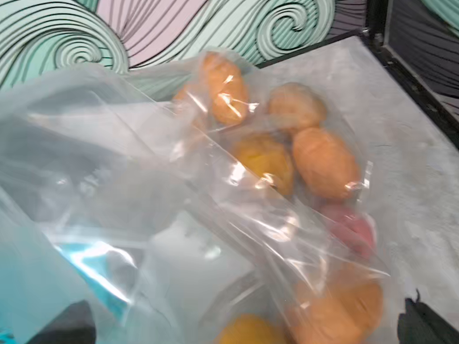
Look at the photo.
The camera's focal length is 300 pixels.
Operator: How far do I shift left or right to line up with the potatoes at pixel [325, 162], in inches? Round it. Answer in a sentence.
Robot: The off-center distance of the potatoes at pixel [325, 162] from the gripper centerline is 3 inches right.
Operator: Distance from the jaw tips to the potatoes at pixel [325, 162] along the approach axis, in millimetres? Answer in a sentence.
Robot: Counting only the direction the gripper points, the potatoes at pixel [325, 162] is ahead of the jaw tips by 207 millimetres.
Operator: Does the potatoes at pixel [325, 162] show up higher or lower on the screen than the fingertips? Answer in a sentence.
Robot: The potatoes at pixel [325, 162] is higher in the image.
